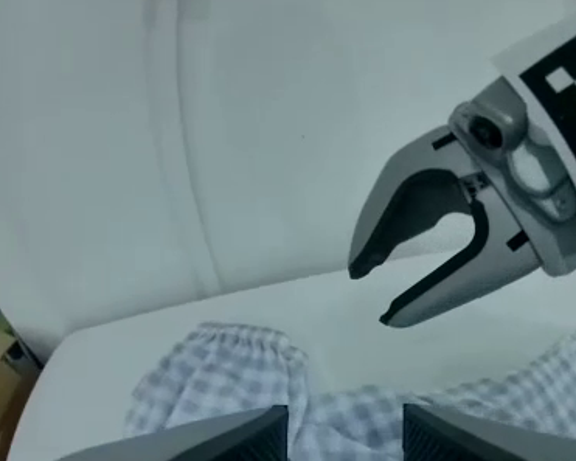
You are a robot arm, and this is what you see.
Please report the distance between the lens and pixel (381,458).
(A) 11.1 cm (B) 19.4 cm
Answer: A
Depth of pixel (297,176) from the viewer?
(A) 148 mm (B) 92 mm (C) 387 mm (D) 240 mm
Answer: C
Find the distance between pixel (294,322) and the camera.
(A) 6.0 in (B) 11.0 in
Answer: B
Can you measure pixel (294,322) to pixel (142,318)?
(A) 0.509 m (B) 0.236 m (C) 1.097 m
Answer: B
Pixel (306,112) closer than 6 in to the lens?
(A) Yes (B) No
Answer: B
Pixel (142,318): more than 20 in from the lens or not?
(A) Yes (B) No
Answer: B
